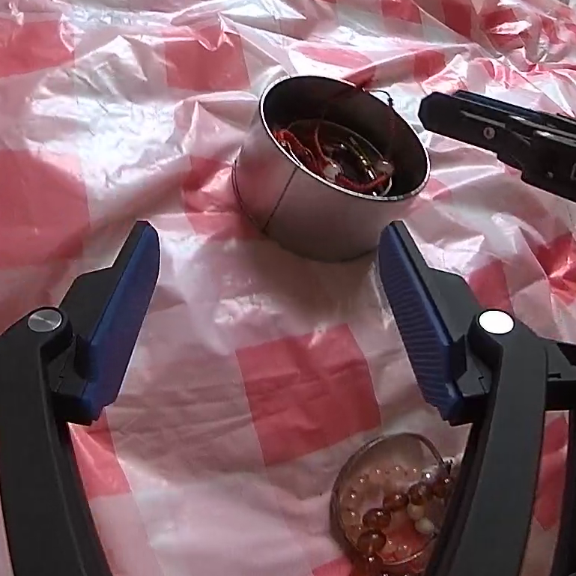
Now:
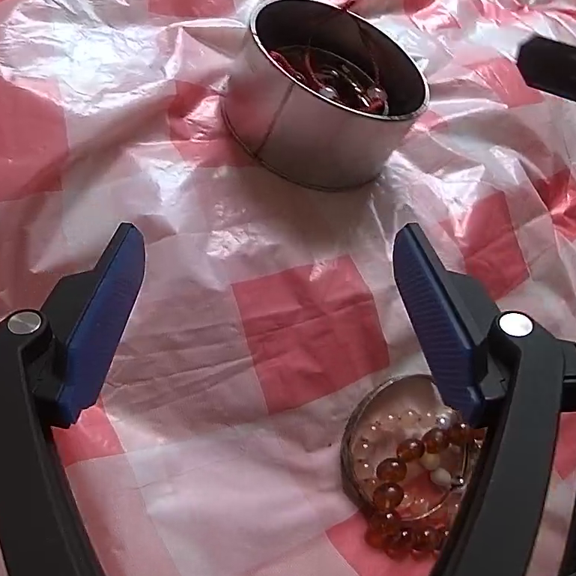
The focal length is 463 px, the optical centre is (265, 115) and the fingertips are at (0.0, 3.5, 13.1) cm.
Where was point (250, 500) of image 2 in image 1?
[244, 539]
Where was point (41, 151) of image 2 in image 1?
[65, 223]
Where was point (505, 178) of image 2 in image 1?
[504, 247]
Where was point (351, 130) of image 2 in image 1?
[353, 206]
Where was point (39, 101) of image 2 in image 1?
[62, 175]
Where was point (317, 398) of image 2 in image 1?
[311, 451]
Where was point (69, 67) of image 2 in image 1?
[90, 142]
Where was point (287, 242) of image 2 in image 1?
[289, 311]
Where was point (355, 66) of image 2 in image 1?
[363, 138]
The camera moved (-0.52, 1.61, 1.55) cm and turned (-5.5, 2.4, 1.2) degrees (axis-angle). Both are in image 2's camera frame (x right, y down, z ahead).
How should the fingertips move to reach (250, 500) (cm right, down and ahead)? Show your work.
Match in image 1: (244, 539)
Lens distortion: too large to triangulate
Estimated depth ~ 11.9 cm
Right of the camera ~ -0.5 cm
Down from the camera ~ 13.4 cm
Offset = (right, down, depth) - fingertips = (-0.5, 13.4, 11.9) - (0.0, 3.5, 13.1) = (-0.5, 9.9, -1.2) cm
Between the fingers? no
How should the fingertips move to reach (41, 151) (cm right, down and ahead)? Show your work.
Match in image 1: (65, 223)
Lens distortion: too large to triangulate
Estimated depth ~ 16.5 cm
Right of the camera ~ -8.7 cm
Down from the camera ~ 1.4 cm
Offset = (right, down, depth) - fingertips = (-8.7, 1.4, 16.5) - (0.0, 3.5, 13.1) = (-8.7, -2.1, 3.4) cm
Between the fingers? no
